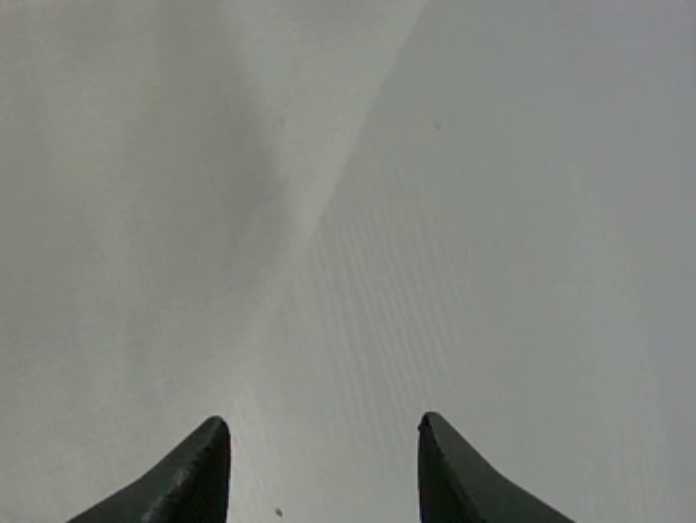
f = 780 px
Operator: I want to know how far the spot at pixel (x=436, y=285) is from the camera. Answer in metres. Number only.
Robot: 0.289
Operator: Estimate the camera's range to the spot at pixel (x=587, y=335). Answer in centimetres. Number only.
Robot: 33.6
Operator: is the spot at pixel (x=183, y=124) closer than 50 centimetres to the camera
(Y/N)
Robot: Y.
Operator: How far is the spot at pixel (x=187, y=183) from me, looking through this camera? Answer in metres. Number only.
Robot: 0.234
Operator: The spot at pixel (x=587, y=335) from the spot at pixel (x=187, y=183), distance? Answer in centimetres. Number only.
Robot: 19.0
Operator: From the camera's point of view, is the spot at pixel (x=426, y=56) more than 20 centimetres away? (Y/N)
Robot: Y.
